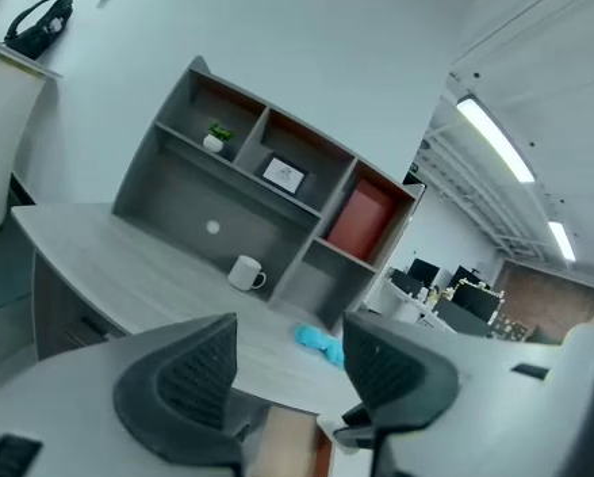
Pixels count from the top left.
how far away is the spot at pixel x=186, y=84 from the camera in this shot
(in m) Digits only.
0.516
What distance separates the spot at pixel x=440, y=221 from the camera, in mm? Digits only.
3605
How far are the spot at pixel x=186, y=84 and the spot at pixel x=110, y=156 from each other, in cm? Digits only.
46.4
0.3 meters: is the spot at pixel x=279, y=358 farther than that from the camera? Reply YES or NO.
YES
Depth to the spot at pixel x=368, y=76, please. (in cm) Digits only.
65.1
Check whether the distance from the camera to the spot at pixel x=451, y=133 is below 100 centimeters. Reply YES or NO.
NO
